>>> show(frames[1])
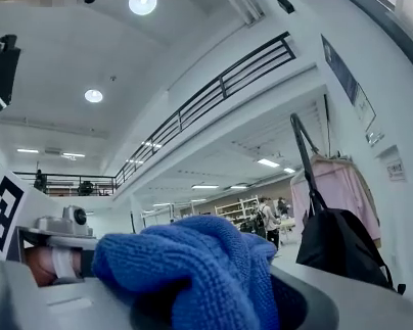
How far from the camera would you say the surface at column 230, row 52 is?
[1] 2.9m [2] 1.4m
1
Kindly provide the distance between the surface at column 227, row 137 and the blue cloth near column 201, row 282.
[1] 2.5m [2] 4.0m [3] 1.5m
1
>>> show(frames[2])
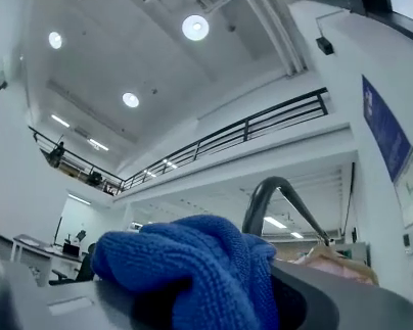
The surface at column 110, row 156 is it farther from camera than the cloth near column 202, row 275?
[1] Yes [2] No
1
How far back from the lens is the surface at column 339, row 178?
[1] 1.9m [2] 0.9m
1
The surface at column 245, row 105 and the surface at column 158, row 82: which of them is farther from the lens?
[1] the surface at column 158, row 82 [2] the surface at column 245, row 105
1
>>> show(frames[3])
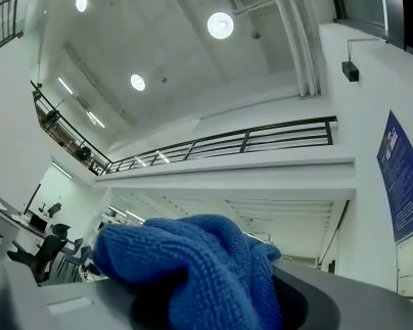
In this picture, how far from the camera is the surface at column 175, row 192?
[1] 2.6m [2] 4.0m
1
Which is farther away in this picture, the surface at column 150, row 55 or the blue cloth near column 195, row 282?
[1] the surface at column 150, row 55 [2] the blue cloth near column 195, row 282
1
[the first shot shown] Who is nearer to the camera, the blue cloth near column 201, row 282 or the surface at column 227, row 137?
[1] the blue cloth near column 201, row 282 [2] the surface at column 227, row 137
1
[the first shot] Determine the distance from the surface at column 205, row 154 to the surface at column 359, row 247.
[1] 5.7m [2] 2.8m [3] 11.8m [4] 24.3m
2
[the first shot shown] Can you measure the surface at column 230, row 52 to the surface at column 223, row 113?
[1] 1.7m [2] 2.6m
1
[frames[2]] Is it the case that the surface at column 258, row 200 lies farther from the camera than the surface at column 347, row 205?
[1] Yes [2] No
2
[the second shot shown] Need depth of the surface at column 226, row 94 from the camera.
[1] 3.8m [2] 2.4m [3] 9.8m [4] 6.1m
1
